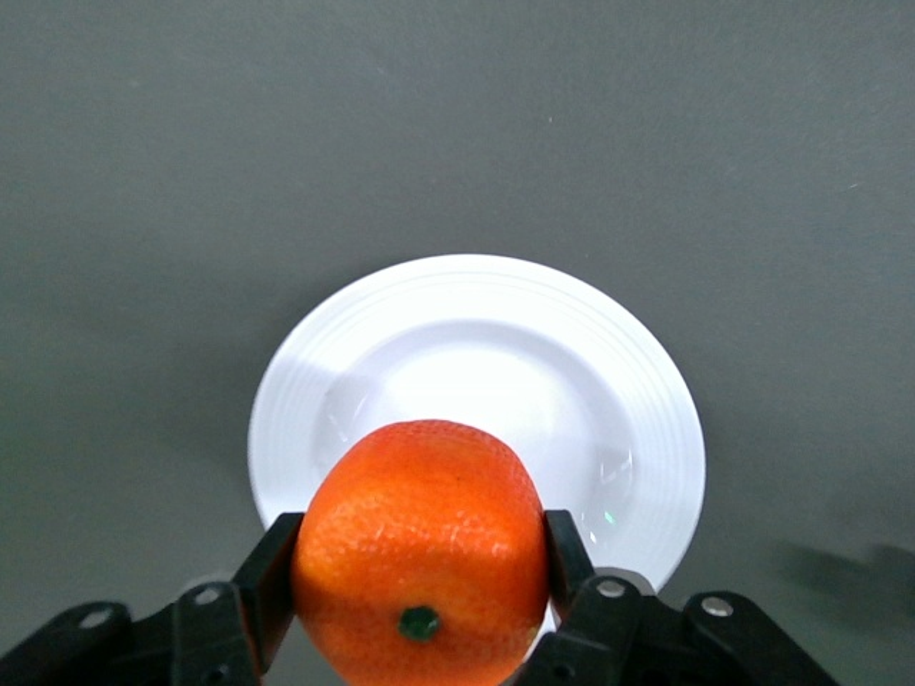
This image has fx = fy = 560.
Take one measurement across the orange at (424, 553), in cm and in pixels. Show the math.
Real span ~ 6.0 cm
Edges: (295, 553), (545, 553)
Span in the image = 545 - 295 = 250 px
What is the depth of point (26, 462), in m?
0.331
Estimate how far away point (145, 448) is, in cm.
32.1
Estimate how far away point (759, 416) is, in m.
0.283
